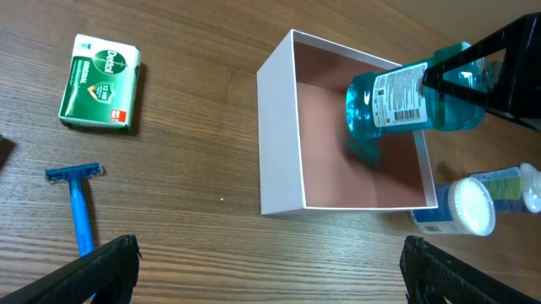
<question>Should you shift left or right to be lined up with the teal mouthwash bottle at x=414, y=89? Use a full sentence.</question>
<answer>To reach the teal mouthwash bottle at x=414, y=89, the hand has to go right.</answer>
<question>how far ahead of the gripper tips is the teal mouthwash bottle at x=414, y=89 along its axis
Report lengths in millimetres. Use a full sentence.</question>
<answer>The teal mouthwash bottle at x=414, y=89 lies ahead of the gripper tips, along the gripper axis, by 190 millimetres.</answer>
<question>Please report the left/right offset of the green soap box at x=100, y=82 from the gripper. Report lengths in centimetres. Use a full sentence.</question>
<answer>For the fingers to line up with the green soap box at x=100, y=82, the hand should shift 15.9 centimetres left.</answer>
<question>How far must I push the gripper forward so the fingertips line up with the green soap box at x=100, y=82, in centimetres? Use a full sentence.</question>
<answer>Moving straight along its axis, the tool tip reaches the level of the green soap box at x=100, y=82 after 18.5 centimetres.</answer>
